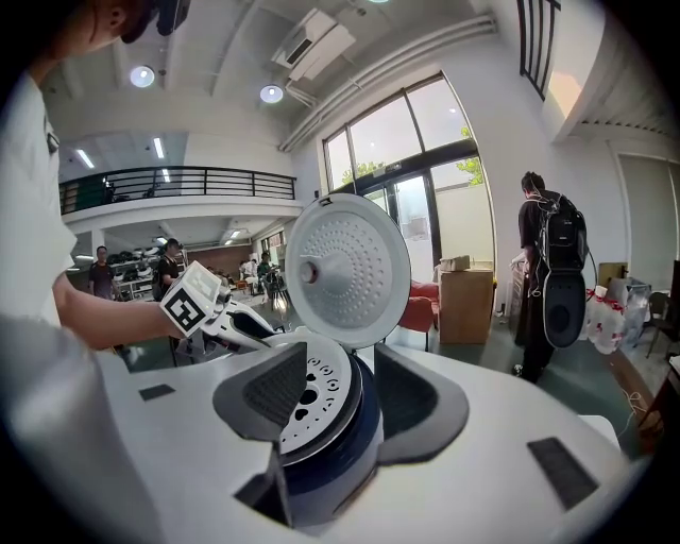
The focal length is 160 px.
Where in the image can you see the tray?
[313,409]

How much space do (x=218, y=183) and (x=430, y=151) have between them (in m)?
4.809

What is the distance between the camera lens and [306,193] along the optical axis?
175.49 inches

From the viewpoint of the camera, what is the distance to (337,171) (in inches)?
157.41

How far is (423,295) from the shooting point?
70.69 inches

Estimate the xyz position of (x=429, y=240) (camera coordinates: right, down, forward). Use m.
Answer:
(1.625, -0.463, 2.695)

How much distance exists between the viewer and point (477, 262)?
7.054ft

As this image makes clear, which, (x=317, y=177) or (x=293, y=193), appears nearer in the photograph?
(x=317, y=177)

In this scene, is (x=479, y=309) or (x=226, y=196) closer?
(x=479, y=309)

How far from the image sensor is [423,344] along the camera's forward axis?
1574 mm

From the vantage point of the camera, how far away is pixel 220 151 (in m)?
3.172

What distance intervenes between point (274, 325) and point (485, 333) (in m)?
2.250

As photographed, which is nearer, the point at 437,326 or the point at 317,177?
the point at 437,326

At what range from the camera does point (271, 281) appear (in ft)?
11.045

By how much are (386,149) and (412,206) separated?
141.3 cm

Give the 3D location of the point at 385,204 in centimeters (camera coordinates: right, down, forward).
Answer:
(93.4, -128.9, 318.3)

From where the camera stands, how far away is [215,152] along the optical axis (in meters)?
3.085

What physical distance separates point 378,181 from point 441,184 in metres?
1.277
